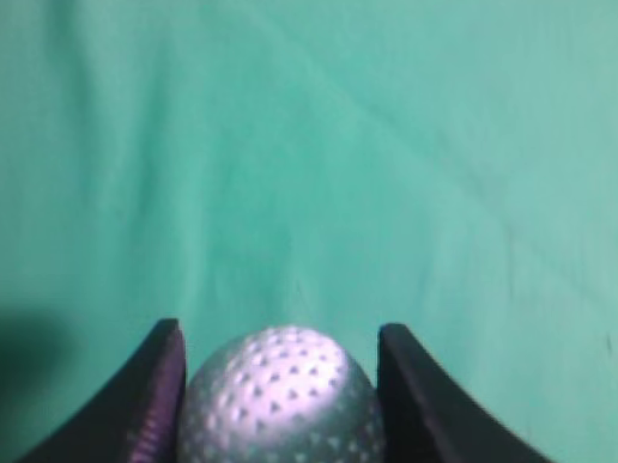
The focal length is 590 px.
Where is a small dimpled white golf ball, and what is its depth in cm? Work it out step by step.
Location: (282, 425)
Opposite edges: (181, 414), (380, 414)
Size in the image = 380 - 181 = 199 px
True size ≈ 3.4 cm
Distance from the camera = focal length × true size / size in the image = 590 × 3.4 / 199 = 10.1 cm
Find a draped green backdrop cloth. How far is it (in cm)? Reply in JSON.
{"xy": [343, 132], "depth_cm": 26.1}
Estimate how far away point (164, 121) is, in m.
0.259
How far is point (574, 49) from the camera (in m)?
0.262
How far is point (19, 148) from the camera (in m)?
0.258
